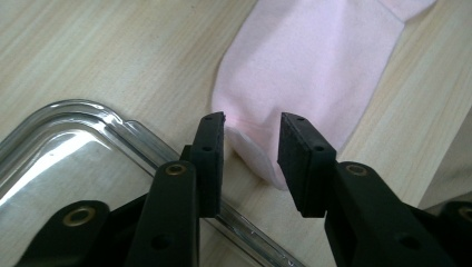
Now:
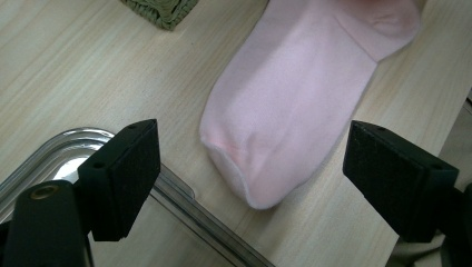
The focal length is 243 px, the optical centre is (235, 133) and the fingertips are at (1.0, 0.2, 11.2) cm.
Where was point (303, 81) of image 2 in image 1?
[322, 49]
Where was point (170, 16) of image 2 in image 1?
out of view
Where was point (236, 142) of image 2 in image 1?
[256, 119]
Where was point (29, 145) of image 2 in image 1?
[11, 118]
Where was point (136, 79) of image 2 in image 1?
[130, 46]
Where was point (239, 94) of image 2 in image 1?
[255, 65]
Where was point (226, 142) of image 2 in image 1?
[244, 119]
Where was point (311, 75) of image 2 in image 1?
[329, 42]
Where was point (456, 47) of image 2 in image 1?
out of view
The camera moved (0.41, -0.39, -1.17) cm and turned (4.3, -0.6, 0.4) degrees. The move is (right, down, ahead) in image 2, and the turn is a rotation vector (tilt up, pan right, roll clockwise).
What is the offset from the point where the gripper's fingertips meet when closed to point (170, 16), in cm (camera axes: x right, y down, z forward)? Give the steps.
In image 1: out of view, so can't triangulate
Depth ≈ 13.8 cm
Right of the camera = (x − centre x) × depth ÷ focal length = (170 − 235) × 13.8 ÷ 243 = -3.7 cm
Down from the camera = (y − centre y) × depth ÷ focal length = (16 − 133) × 13.8 ÷ 243 = -6.6 cm
Offset = (right, down, depth) − fingertips = (-3.7, -6.6, 13.8) − (1.0, 0.2, 11.2) = (-4.7, -6.8, 2.6) cm
Would the fingertips close on that exact spot? no
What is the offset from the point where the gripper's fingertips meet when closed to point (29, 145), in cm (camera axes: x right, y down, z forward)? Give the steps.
In image 1: (11, 118)
Lens distortion: small
With the camera's turn undone = (11, 118) rotated by (-4.3, 0.6, -0.4) degrees = (16, 138)
Shift in x = 16 − 29 = -13 px
Pixels from centre = 16 − 235 = -219 px
Depth = (focal length × move right − pixels from centre × move ahead) ÷ shift = (243 × 0.41 − (-219) × (-1.17)) ÷ (-13) = (99.63 − 256.23) ÷ (-13) = -156.6 ÷ (-13) = 12.0 cm
Right of the camera = (x − centre x) × depth ÷ focal length = (29 − 235) × 12.0 ÷ 243 = -10.2 cm
Down from the camera = (y − centre y) × depth ÷ focal length = (145 − 133) × 12.0 ÷ 243 = 0.6 cm
Offset = (right, down, depth) − fingertips = (-10.2, 0.6, 12.0) − (1.0, 0.2, 11.2) = (-11.2, 0.4, 0.8) cm
Would the fingertips close on that exact spot? no
